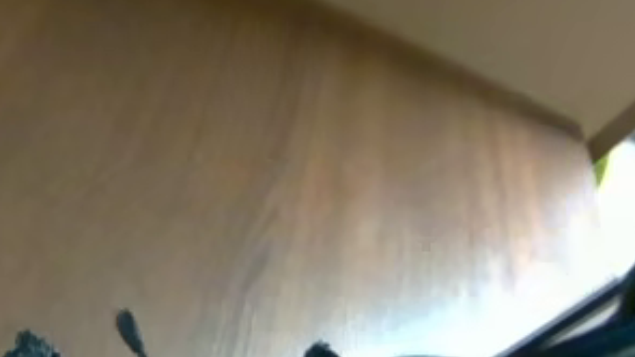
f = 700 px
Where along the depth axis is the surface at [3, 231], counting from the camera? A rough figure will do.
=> From the viewpoint of this photo, the surface at [3, 231] is 478 millimetres away.
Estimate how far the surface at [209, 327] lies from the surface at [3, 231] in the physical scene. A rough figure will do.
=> The Euclidean distance from the surface at [3, 231] to the surface at [209, 327] measures 166 millimetres.
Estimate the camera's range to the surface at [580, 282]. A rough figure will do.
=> The picture puts the surface at [580, 282] at a depth of 758 millimetres.
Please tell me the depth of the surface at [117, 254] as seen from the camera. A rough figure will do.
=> The camera is separated from the surface at [117, 254] by 512 millimetres.
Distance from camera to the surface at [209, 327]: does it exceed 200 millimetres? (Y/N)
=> Y
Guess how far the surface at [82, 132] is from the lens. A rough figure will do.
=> The surface at [82, 132] sits 569 millimetres from the camera.
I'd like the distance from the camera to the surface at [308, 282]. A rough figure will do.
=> Measured from the camera, the surface at [308, 282] is 587 millimetres away.
